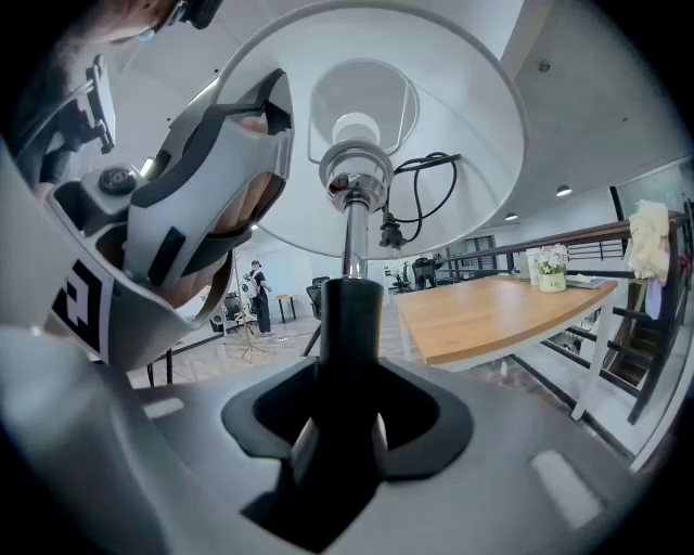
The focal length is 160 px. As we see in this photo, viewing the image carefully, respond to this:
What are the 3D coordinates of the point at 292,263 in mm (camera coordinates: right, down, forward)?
(-1690, -398, 4810)

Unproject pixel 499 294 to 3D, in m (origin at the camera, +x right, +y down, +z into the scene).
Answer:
(0.742, 0.085, 0.633)

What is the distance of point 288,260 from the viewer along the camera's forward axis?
4822 millimetres

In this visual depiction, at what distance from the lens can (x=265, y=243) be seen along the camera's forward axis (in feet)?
15.975

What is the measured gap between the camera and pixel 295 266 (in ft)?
15.760

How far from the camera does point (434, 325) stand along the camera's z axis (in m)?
0.526

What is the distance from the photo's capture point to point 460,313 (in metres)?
0.559

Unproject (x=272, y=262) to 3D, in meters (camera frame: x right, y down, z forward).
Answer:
(-2.334, -0.441, 4.807)

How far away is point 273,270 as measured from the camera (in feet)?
15.674

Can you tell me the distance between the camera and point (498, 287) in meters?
0.745

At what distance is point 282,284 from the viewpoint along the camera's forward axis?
473.4 cm

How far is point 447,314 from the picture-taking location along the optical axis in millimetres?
590
